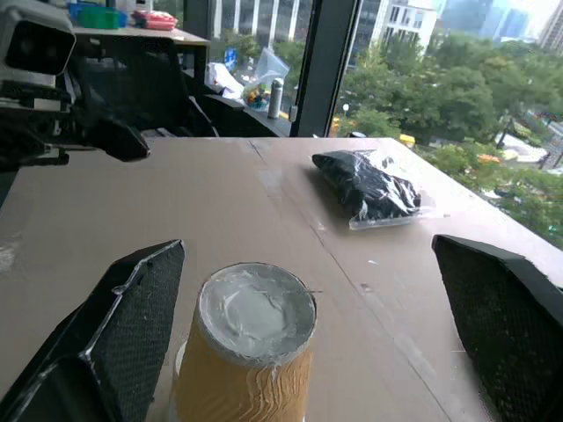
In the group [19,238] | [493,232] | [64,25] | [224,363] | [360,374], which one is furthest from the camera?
[493,232]

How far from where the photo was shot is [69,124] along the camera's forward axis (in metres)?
0.250

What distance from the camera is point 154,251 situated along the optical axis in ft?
0.279

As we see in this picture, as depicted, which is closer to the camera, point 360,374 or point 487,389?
point 487,389

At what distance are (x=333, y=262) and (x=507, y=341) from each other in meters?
0.352

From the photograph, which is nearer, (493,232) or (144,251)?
(144,251)

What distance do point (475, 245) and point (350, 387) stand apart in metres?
0.245

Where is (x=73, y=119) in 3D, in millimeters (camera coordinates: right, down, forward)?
(-150, -68, 252)

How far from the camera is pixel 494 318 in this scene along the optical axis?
0.243ft

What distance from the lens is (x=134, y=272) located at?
0.238 ft

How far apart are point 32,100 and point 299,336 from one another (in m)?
0.239

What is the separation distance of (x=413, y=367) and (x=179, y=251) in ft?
0.943

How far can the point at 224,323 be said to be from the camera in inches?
5.66

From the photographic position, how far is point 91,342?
0.057 meters

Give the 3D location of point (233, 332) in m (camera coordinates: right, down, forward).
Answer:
(-0.018, 0.049, 0.140)

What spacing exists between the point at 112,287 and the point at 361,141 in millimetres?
767

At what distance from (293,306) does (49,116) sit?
218 millimetres

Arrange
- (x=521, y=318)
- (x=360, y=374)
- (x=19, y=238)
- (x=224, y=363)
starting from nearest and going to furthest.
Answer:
(x=521, y=318) → (x=224, y=363) → (x=360, y=374) → (x=19, y=238)

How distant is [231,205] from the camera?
49.1 centimetres

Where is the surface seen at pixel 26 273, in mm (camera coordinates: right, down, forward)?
(-247, 62, 338)

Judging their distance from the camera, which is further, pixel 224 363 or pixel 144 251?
pixel 224 363

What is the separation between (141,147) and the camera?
26.6cm

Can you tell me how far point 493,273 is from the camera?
0.075 metres
